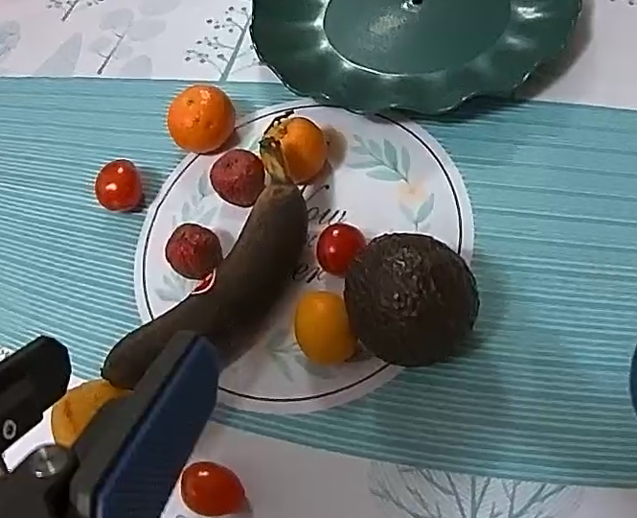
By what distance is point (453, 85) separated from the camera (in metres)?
0.345

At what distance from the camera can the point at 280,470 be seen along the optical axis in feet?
0.905

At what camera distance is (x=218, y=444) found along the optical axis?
289 millimetres

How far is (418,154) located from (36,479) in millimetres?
293

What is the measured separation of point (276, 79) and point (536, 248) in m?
0.215

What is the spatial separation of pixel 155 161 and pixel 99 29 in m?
0.192

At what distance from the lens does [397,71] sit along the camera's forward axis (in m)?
0.367

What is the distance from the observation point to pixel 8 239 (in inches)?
15.39

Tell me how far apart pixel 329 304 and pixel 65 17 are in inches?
16.91

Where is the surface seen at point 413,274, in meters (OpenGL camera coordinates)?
(0.040, -0.007, -0.249)

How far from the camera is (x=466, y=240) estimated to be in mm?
307

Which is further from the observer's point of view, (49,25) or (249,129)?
(49,25)

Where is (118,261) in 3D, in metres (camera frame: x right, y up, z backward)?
(-0.127, -0.004, -0.356)

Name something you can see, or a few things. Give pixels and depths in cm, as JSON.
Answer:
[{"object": "tomato", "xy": [212, 488], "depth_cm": 25.9}, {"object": "avocado", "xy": [410, 299], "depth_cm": 24.5}, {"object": "blackened banana", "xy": [231, 294], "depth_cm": 29.1}, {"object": "round white mat", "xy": [413, 179], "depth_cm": 33.2}, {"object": "empty dark green scalloped plate", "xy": [418, 11], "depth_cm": 38.7}]

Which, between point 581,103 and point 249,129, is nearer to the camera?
point 581,103

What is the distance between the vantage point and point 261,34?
1.270 feet

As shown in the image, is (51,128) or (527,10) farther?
(51,128)

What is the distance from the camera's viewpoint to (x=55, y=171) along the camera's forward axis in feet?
1.342
